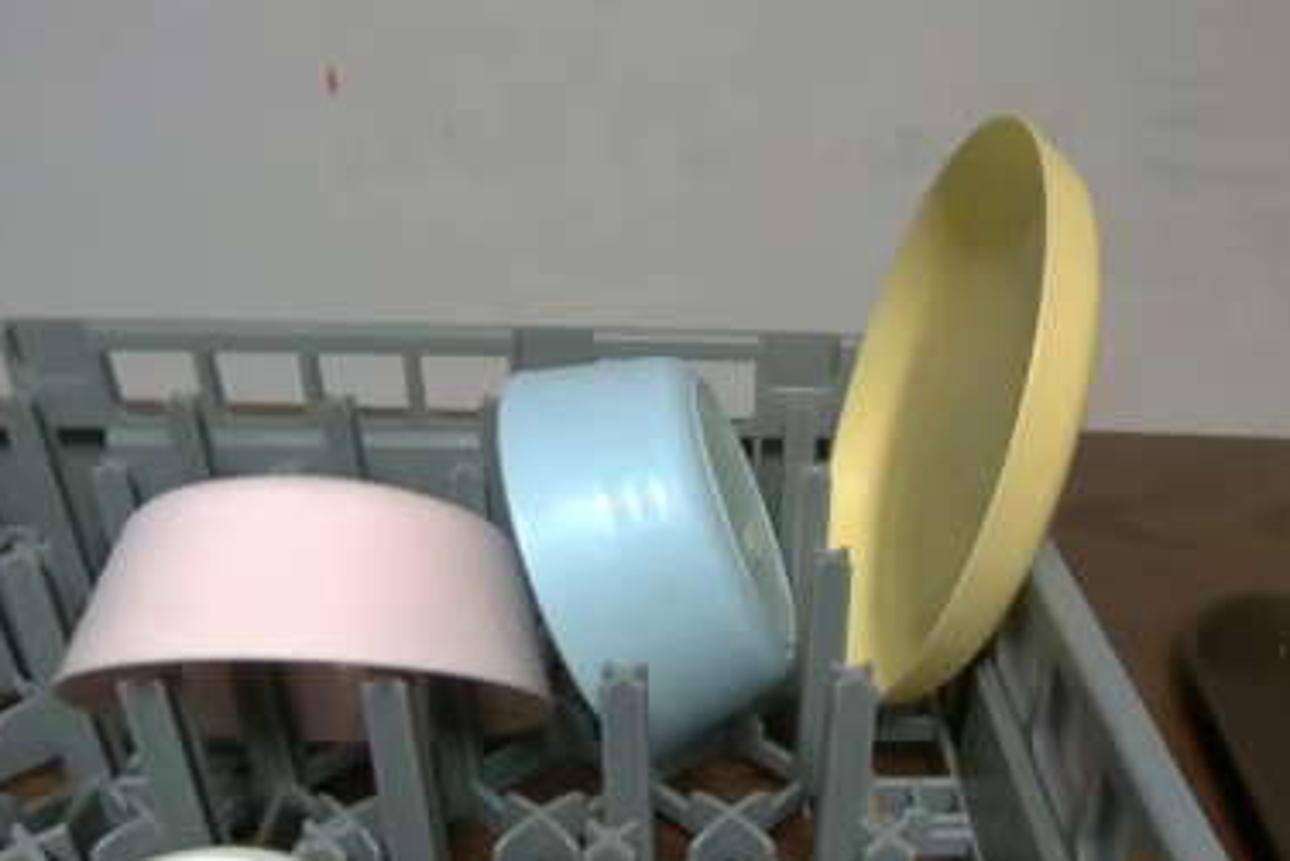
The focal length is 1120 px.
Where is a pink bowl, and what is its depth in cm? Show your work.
Location: (341, 578)
Endpoints: (87, 608), (526, 608)
Apparent size = 526 − 87 = 439 px
Physical size ≈ 9.8 cm
Depth = focal length × physical size / apparent size = 1120 × 9.8 / 439 = 25.0 cm
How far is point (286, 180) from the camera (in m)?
0.554
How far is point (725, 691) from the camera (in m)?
0.296
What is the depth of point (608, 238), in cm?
57.1
